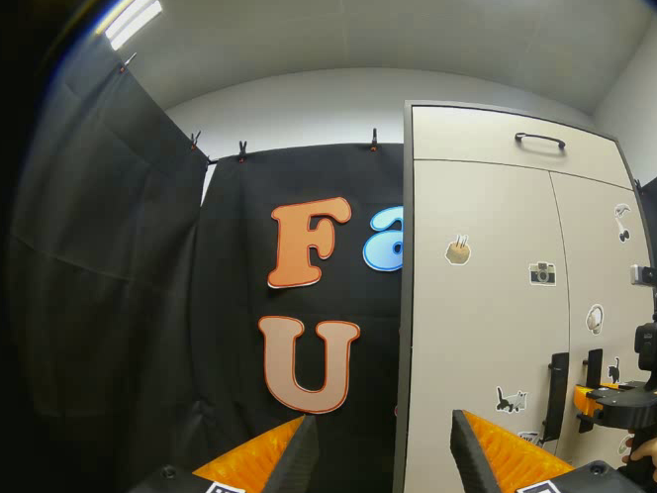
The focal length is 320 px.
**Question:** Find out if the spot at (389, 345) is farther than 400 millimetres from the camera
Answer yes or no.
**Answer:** yes

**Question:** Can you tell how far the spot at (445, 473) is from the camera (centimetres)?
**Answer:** 32.9 centimetres

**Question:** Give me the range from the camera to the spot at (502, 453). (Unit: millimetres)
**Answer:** 82 millimetres

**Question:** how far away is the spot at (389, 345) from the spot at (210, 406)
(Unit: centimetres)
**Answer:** 87.2 centimetres

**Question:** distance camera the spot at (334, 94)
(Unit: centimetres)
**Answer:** 206.9 centimetres

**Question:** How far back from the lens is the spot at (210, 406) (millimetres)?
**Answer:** 1156 millimetres

